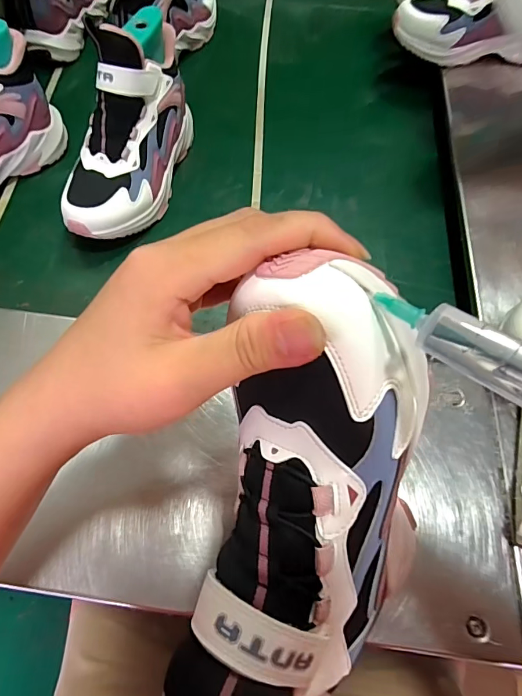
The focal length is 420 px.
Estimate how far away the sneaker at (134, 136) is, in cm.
47.0
